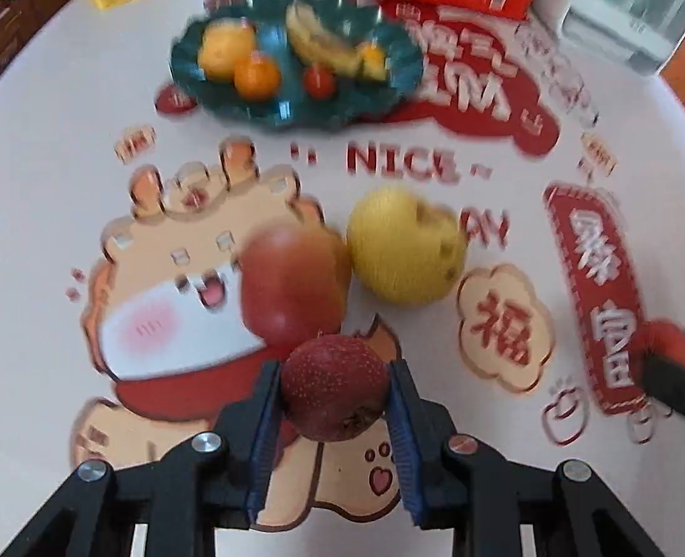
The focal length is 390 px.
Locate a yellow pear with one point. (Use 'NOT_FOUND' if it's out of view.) (404, 251)
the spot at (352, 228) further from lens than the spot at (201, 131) no
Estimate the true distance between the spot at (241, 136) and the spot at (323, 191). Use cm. About 8.5 centimetres.
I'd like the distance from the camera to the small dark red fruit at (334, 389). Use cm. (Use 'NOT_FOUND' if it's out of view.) Close to 10.2 centimetres.
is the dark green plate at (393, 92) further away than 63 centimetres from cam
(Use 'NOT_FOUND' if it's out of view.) no
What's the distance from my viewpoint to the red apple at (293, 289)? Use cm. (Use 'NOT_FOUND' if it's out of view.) Roughly 17.8 centimetres from the viewpoint.
